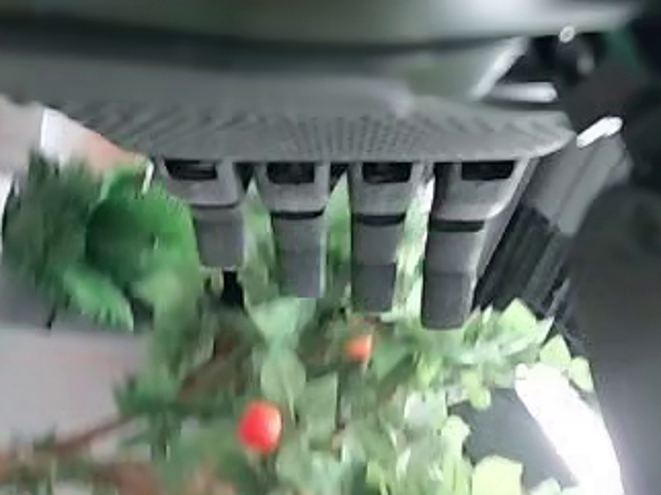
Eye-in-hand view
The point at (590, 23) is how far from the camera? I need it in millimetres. about 59 mm
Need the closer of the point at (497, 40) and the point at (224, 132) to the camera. the point at (497, 40)
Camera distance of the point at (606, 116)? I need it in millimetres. about 76 mm
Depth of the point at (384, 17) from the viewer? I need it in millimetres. about 55 mm
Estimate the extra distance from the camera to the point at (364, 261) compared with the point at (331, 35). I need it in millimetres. about 112 mm
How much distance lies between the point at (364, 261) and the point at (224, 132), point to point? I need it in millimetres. about 90 mm
